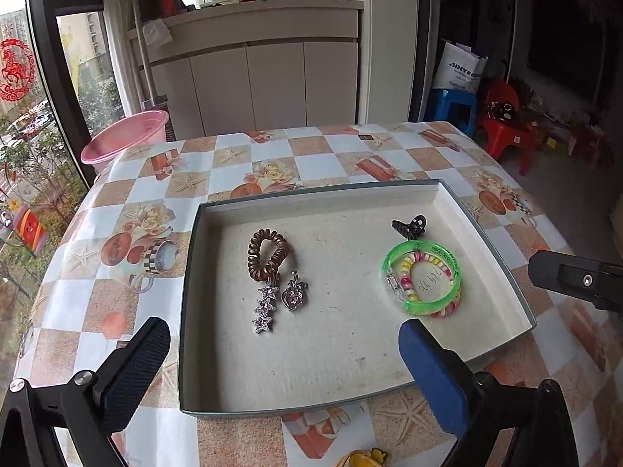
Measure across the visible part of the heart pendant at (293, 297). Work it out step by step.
Real size ≈ 2.8 cm
Edge pixels: (288, 310), (301, 281)
Size in pixels = sqrt((301 - 288)^2 + (310 - 281)^2) = 32 px
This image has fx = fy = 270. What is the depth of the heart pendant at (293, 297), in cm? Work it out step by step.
Depth = focal length * real size / size in pixels = 270 * 2.8 / 32 = 23.6 cm
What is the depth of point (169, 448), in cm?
14.8
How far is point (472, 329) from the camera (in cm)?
19.4
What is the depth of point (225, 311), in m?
0.23
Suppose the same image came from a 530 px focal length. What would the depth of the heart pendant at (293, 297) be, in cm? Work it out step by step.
Depth = focal length * real size / size in pixels = 530 * 2.8 / 32 = 46.4 cm
